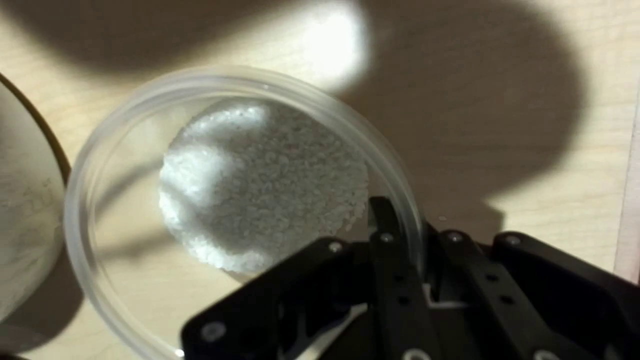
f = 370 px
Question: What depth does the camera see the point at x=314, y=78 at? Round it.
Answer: 23 cm

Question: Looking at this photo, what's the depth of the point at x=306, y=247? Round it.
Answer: 12 cm

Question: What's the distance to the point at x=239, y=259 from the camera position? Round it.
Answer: 21 cm

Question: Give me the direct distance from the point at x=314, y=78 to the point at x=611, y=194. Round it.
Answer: 21 cm

